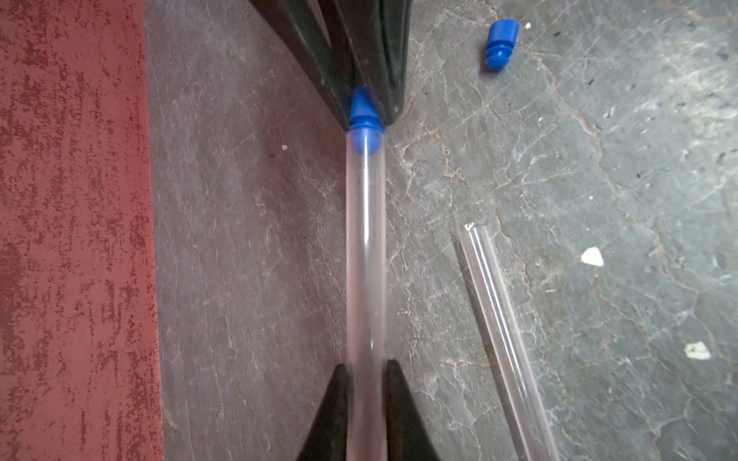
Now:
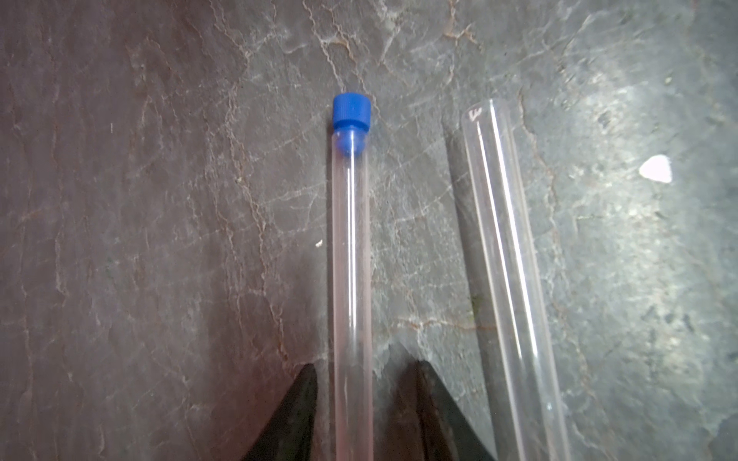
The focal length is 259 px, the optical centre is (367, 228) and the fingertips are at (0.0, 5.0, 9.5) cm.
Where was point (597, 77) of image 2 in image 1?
[544, 198]
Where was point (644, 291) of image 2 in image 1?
[596, 338]
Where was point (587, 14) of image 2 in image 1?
[532, 157]
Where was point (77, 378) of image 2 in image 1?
[248, 403]
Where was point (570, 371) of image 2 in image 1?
[555, 393]
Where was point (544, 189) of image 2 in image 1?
[520, 273]
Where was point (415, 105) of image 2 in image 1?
[431, 222]
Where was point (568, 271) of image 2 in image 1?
[544, 326]
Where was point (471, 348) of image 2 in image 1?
[489, 380]
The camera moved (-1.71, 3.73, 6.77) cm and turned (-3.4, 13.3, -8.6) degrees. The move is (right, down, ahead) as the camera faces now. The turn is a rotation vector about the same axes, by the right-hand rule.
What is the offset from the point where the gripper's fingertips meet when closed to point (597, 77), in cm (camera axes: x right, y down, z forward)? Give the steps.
Same point in image 1: (544, 198)
Lens distortion: small
With the camera's turn undone = (544, 198) rotated by (3.4, -13.3, 8.6) degrees = (471, 206)
Shift in y = 206 - 77 = 129 px
Pixels from centre = 206 - 228 = -22 px
Depth = (focal length * move down - pixels from centre * move ahead) / shift = (259 * 3.73 - (-22) * 6.77) / 129 = (966.07 - (-148.94)) / 129 = 1115.01 / 129 = 8.6 cm
Right of the camera ~ 7.7 cm
Down from the camera ~ -4.8 cm
From the fingertips = (right, down, depth) - fingertips = (7.7, -4.8, 8.6) - (0.0, 5.0, 9.5) = (7.7, -9.8, -0.9) cm
Would the fingertips close on that exact spot? no
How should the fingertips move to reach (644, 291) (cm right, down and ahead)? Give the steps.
Same point in image 1: (596, 338)
Lens distortion: small
With the camera's turn undone = (596, 338) rotated by (3.4, -13.3, 8.6) degrees = (488, 329)
Shift in x = 488 - 644 = -156 px
Pixels from centre = 488 - 367 = 121 px
Depth = (focal length * move right - pixels from centre * move ahead) / shift = (259 * (-1.71) - 121 * 6.77) / (-156) = (-442.89 - 819.17) / (-156) = -1262.06 / (-156) = 8.1 cm
Right of the camera ~ 8.7 cm
Down from the camera ~ 1.8 cm
From the fingertips = (right, down, depth) - fingertips = (8.7, 1.8, 8.1) - (0.0, 5.0, 9.5) = (8.7, -3.2, -1.4) cm
Would the fingertips close on that exact spot? no
